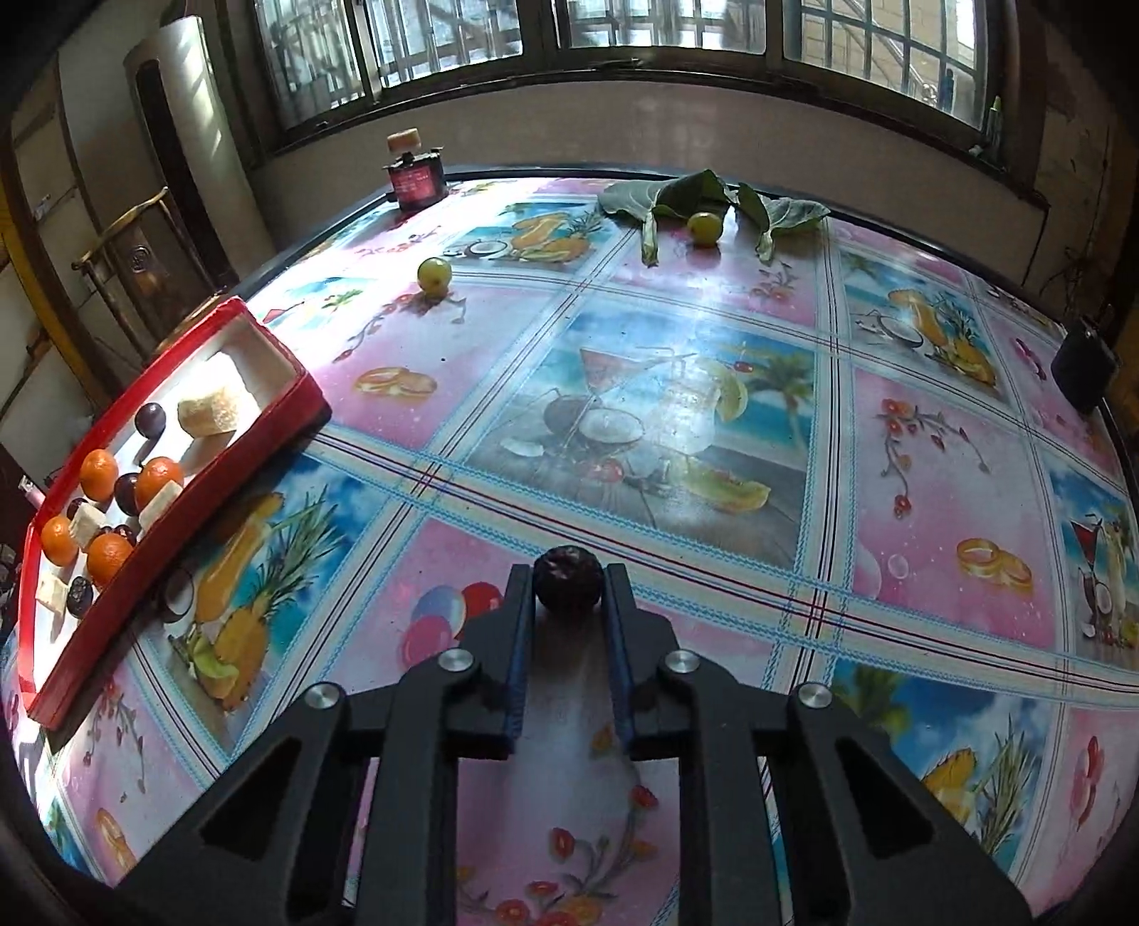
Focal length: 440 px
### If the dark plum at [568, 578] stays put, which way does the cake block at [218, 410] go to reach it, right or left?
Right.

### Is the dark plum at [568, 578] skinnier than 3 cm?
Yes.

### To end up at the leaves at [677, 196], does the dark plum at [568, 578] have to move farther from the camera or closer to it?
Farther.

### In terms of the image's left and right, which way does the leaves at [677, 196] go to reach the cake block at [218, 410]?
Left.

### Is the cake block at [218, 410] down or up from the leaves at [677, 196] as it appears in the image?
Down.

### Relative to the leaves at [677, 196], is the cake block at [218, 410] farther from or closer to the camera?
Closer.

